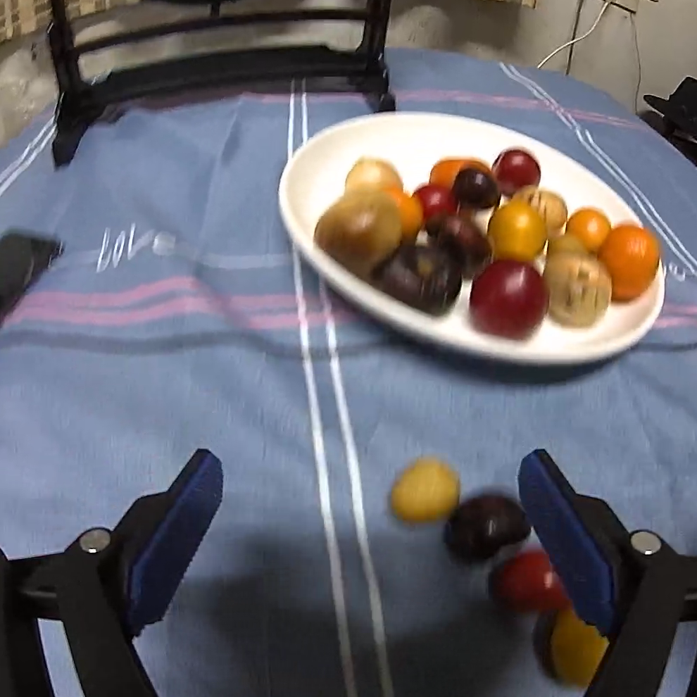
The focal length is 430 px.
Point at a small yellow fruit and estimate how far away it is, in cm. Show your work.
Pixel: (425, 491)
Endpoints: (391, 490), (460, 490)
Span in the image = 460 - 391 = 69 px
Physical span: about 2.6 cm
Distance = focal length * physical span / span in the image = 430 * 2.6 / 69 = 16.2 cm
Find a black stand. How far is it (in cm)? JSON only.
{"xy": [362, 72], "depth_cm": 41.1}
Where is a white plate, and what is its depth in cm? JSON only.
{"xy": [405, 139], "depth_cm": 32.1}
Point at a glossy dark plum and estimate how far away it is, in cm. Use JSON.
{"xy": [476, 189], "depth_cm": 23.7}
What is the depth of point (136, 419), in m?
0.18
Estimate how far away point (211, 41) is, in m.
0.84
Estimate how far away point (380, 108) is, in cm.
39.7
